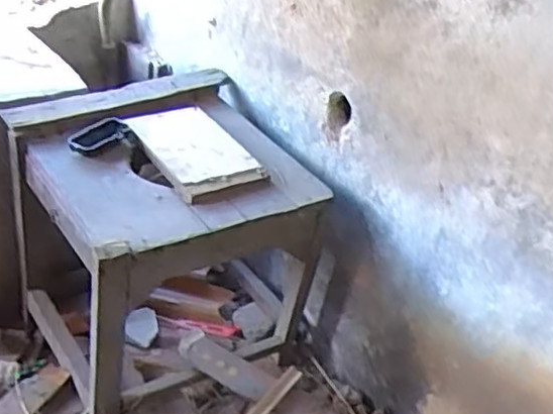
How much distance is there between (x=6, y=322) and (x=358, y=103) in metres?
0.809

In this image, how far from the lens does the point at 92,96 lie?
49.01 inches

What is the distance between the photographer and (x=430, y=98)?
100.3 centimetres

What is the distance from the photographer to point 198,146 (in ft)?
3.783

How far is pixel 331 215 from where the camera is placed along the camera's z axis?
1.113m

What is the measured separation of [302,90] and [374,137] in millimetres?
188

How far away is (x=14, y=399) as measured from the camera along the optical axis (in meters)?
1.161

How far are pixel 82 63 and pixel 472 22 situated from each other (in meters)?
1.142

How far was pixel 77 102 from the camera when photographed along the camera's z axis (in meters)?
1.222

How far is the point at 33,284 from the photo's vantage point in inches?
55.31

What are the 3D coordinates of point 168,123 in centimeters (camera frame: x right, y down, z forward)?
(-19.6, -15.0, 120.8)

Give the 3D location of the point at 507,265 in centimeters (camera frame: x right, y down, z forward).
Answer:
(33.5, 8.4, 97.2)

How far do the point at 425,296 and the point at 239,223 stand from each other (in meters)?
0.335

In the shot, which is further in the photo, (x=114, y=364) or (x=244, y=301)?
(x=244, y=301)

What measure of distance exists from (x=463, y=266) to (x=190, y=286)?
2.182ft

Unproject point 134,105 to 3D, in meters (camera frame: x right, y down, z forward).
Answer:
(-0.262, -0.187, 1.235)

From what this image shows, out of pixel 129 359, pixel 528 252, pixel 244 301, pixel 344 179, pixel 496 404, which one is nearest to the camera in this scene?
pixel 528 252

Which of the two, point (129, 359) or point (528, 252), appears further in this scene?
point (129, 359)

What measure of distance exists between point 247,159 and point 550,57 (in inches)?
19.97

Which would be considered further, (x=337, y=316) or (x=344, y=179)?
(x=337, y=316)

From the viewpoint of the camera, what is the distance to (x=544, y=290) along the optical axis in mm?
926

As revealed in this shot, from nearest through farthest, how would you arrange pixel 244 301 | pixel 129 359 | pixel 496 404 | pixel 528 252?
pixel 528 252
pixel 496 404
pixel 129 359
pixel 244 301

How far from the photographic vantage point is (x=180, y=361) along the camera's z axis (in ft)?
4.171
